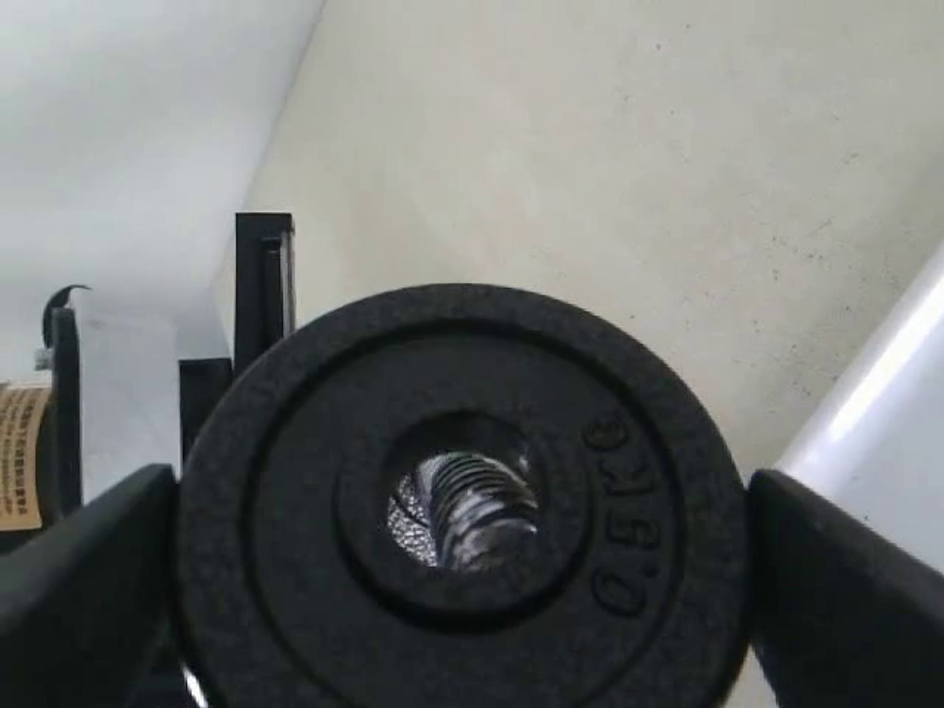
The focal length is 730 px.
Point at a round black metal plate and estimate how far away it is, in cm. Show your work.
Location: (617, 611)
Opposite edges: (182, 497), (742, 497)
Size in the image = 742 − 182 = 560 px
Real size ≈ 6.9 cm
Distance from the camera = focal length × real size / size in the image = 730 × 6.9 / 560 = 9.0 cm
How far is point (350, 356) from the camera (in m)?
0.101
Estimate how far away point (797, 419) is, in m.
0.275
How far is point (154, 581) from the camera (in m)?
0.089
